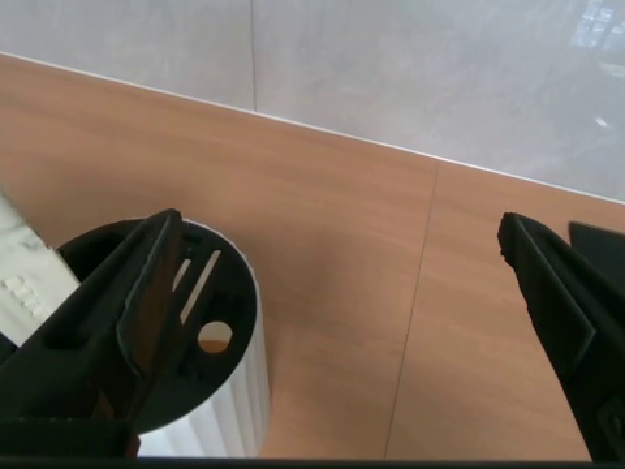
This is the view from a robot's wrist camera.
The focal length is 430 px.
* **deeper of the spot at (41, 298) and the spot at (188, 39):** spot at (188, 39)
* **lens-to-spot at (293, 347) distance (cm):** 44.6
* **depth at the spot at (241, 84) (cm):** 66.4
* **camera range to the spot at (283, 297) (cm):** 48.6
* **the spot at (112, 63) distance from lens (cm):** 71.2
